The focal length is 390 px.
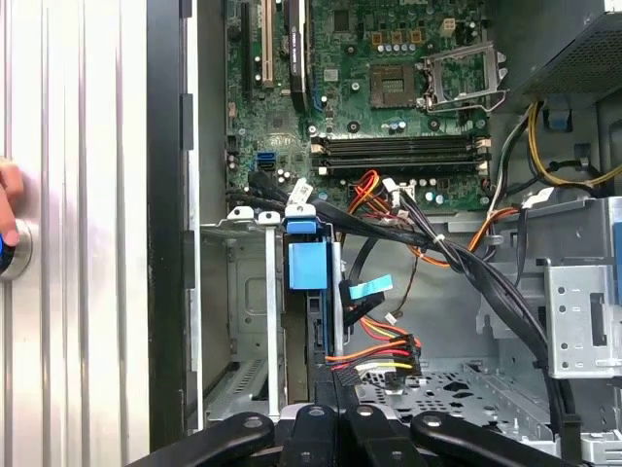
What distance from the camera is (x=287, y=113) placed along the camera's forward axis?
0.365 metres

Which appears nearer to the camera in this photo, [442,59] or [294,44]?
[294,44]

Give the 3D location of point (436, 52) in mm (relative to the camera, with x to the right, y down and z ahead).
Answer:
(121, -175, 361)

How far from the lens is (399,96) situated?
36.0 cm

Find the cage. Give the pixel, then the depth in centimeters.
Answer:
[242,302], 37.2 centimeters

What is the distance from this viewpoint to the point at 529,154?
336mm

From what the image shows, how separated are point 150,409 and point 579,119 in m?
0.430

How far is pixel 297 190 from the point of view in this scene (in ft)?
0.942

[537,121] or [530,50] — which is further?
[537,121]

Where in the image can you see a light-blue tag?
(369, 288)

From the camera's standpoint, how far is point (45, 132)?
0.393 metres

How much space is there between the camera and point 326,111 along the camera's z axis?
0.363m

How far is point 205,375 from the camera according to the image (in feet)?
0.889

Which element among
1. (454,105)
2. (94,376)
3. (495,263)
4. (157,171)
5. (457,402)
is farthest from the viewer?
(94,376)

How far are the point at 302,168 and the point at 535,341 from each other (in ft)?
0.758

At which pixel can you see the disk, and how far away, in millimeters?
(306, 265), 218 millimeters

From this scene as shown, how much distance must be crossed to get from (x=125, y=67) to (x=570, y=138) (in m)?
0.446

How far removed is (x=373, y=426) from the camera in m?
0.105

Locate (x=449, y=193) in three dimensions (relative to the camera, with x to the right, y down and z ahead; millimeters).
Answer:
(130, -41, 356)

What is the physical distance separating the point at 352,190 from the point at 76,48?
324mm
